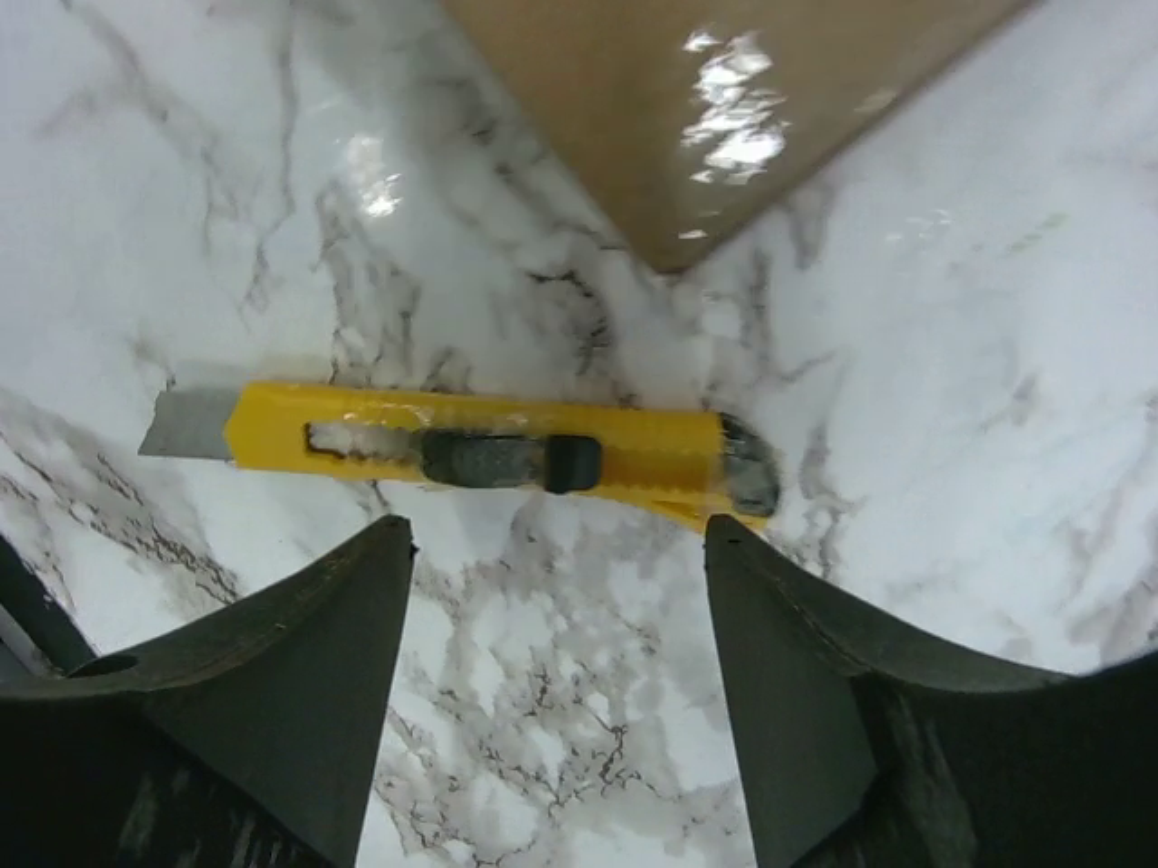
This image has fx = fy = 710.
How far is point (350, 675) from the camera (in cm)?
11.0
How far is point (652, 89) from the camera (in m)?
0.132
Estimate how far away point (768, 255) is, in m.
0.151
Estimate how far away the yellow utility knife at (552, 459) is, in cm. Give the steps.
Physical size ≈ 14.9 cm
Opposite edges: (148, 431), (776, 476)
Apparent size = √((776 - 148)² + (476 - 431)²) = 630 px
Distance = focal length · physical size / apparent size = 710 · 14.9 / 630 = 16.8 cm
